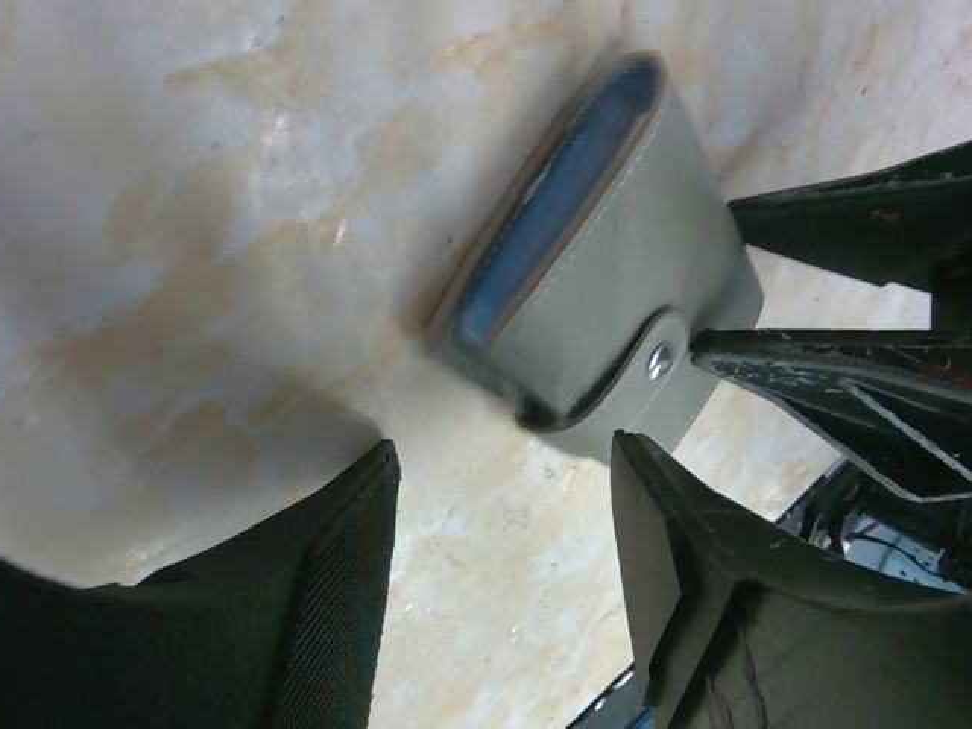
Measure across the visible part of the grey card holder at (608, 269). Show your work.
True size ≈ 7.6 cm
Edges: (522, 425), (701, 148)
Size in pixels = √((701 − 522)² + (425 − 148)²) = 330 px
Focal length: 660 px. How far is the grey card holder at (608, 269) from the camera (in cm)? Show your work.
Depth = focal length × true size ÷ size in pixels = 660 × 7.6 ÷ 330 = 15.2 cm
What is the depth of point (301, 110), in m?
0.106
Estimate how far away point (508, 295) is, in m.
0.131
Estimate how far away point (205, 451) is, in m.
0.120
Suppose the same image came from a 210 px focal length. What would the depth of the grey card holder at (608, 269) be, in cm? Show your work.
Depth = focal length × true size ÷ size in pixels = 210 × 7.6 ÷ 330 = 4.8 cm
